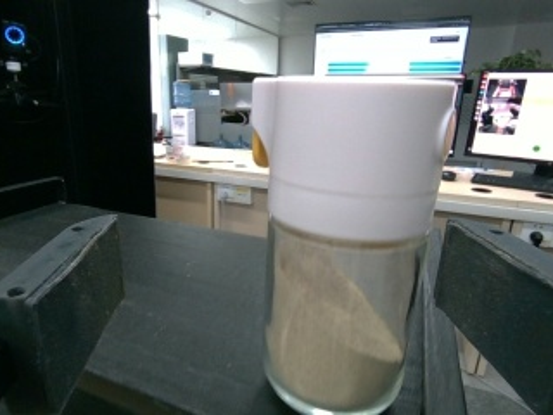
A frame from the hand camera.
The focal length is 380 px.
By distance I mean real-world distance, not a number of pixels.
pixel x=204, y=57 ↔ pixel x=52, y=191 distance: 5.4 m
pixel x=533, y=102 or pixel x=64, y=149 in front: Pixel x=64, y=149
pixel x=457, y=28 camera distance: 3.8 m
